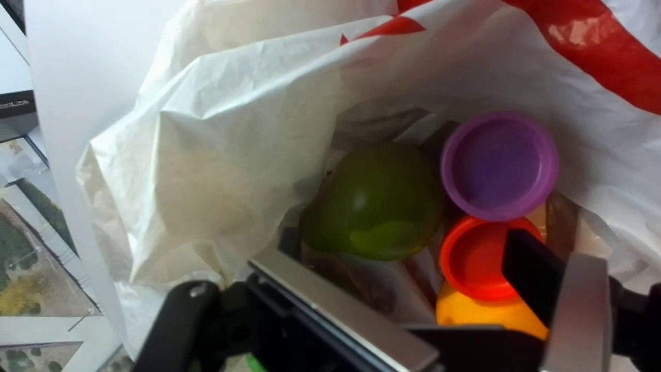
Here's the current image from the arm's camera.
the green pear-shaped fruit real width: 6.5 cm
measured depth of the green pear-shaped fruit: 18.0 cm
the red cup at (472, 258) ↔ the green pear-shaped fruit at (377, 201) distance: 6.2 cm
